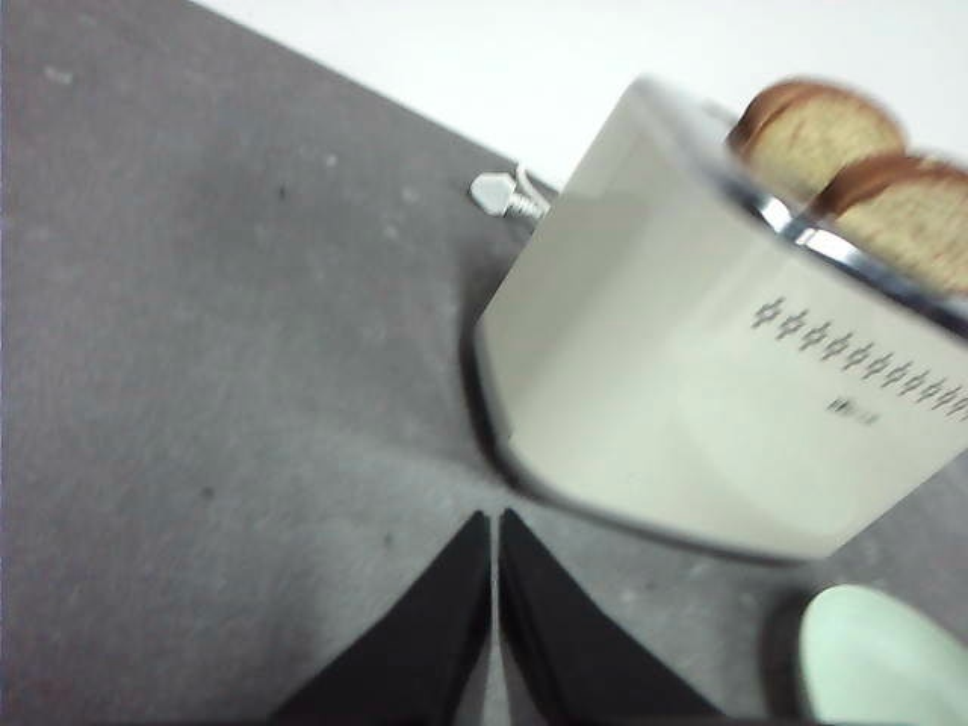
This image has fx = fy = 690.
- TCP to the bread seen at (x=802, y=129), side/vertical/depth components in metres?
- 0.150 metres to the right / 0.060 metres up / 0.254 metres forward.
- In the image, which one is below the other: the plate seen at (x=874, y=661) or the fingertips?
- The plate seen at (x=874, y=661).
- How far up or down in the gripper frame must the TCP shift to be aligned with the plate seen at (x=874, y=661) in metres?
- 0.232 metres down.
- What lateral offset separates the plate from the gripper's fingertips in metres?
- 0.219 metres to the right.
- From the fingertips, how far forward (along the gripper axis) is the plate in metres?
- Roughly 0.210 metres.
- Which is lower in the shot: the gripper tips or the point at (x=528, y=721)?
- The point at (x=528, y=721).
